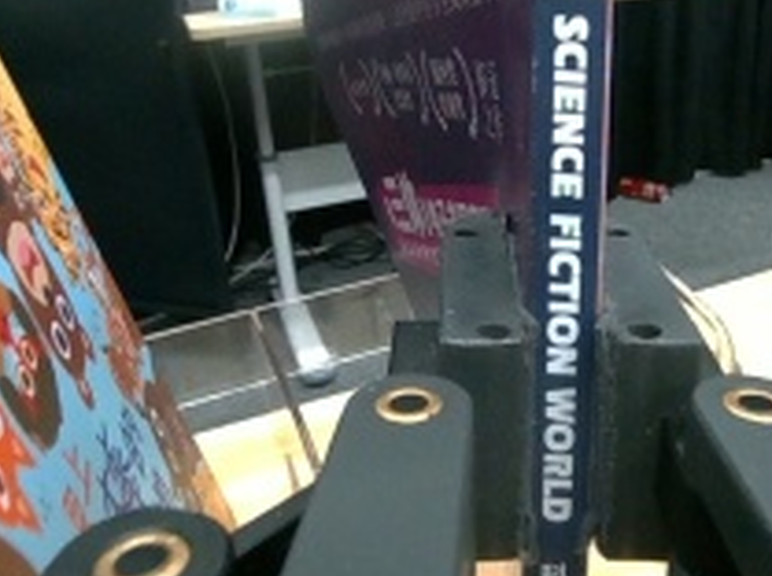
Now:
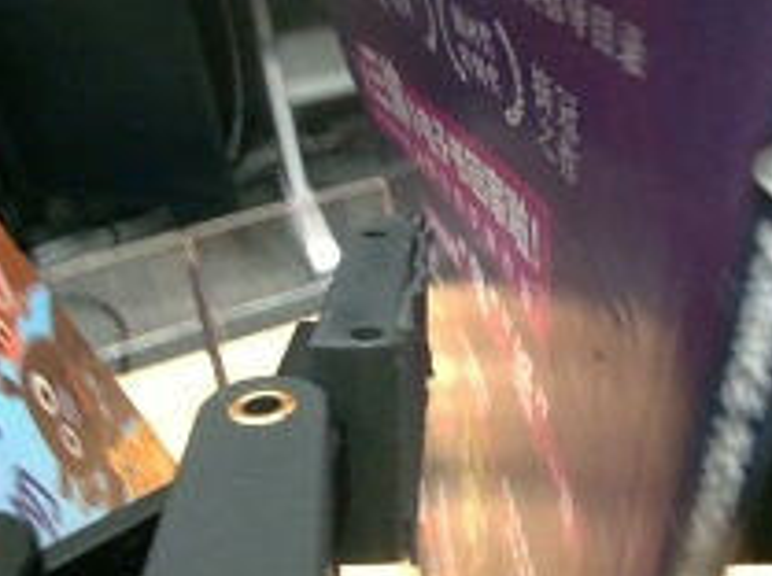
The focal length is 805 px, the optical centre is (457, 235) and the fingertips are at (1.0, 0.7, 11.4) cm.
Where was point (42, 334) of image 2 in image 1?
[150, 380]
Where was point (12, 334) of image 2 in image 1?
[137, 376]
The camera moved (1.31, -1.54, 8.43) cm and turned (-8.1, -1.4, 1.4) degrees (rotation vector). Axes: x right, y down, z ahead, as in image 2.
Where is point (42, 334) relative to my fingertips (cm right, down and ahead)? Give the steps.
Match in image 1: (150, 380)
Lens distortion: small
With the camera's turn undone = (150, 380) rotated by (8.1, 1.4, -1.4) degrees = (179, 271)
Parallax in x = 179 − 42 = 137 px
Pixels from centre = 179 − 457 = -278 px
Depth = (focal length × move right − pixels from centre × move ahead) / parallax = (805 × 1.31 − (-278) × 8.43) / 137 = (1054.55 − (-2343.54)) / 137 = 3398.09 / 137 = 24.8 cm
Right of the camera = (x − centre x) × depth / focal length = (42 − 457) × 24.8 / 805 = -12.8 cm
Down from the camera = (y − centre y) × depth / focal length = (334 − 235) × 24.8 / 805 = 3.0 cm
From the fingertips = (right, down, depth) − fingertips = (-12.8, 3.0, 24.8) − (1.0, 0.7, 11.4) = (-13.8, 2.3, 13.4) cm
Between the fingers? no
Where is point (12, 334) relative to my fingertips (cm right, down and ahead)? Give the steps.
Match in image 1: (137, 376)
Lens distortion: small
With the camera's turn undone = (137, 376) rotated by (8.1, 1.4, -1.4) degrees = (166, 267)
Parallax in x = 166 − 12 = 154 px
Pixels from centre = 166 − 457 = -291 px
Depth = (focal length × move right − pixels from centre × move ahead) / parallax = (805 × 1.31 − (-291) × 8.43) / 154 = (1054.55 − (-2453.13)) / 154 = 3507.68 / 154 = 22.8 cm
Right of the camera = (x − centre x) × depth / focal length = (12 − 457) × 22.8 / 805 = -12.6 cm
Down from the camera = (y − centre y) × depth / focal length = (334 − 235) × 22.8 / 805 = 2.8 cm
From the fingertips = (right, down, depth) − fingertips = (-12.6, 2.8, 22.8) − (1.0, 0.7, 11.4) = (-13.6, 2.1, 11.4) cm
Between the fingers? no
